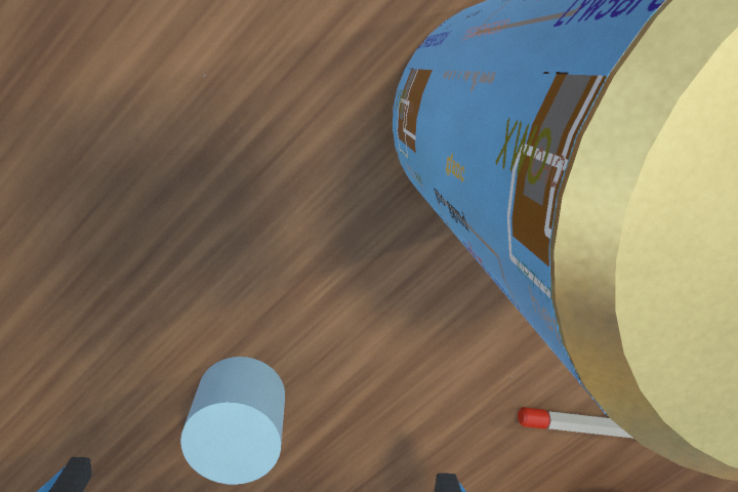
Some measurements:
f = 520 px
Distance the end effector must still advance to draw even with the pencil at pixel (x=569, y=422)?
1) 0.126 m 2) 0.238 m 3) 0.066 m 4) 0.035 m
4)

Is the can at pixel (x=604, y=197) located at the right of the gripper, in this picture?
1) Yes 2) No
1)

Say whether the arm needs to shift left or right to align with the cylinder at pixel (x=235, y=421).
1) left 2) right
1)

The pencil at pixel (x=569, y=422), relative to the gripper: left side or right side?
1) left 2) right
2)

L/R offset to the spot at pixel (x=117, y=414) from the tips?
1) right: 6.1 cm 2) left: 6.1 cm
2)

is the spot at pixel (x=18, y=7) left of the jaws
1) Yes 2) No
1)

